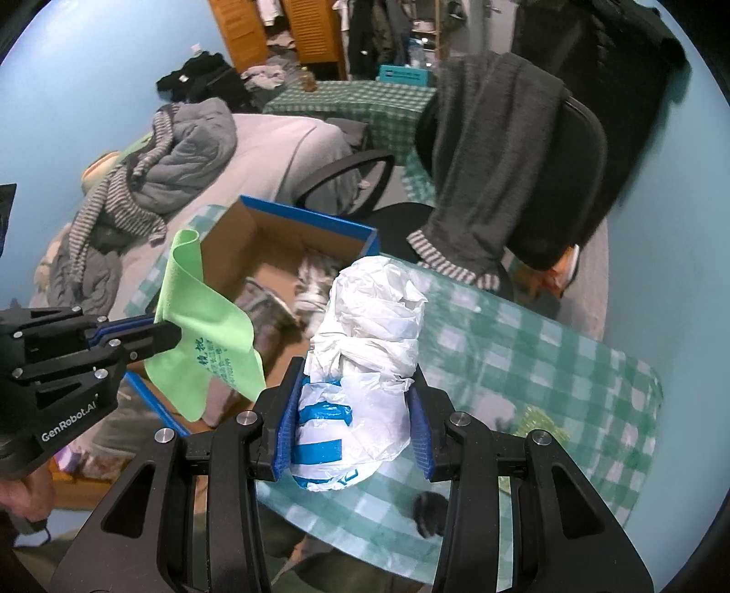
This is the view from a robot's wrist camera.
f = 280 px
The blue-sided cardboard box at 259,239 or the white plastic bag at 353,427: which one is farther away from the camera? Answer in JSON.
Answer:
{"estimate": "blue-sided cardboard box"}
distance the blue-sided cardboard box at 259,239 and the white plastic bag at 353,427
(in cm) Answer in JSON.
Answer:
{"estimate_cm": 41.1}
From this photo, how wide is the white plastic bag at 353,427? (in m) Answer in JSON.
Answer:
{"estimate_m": 0.045}
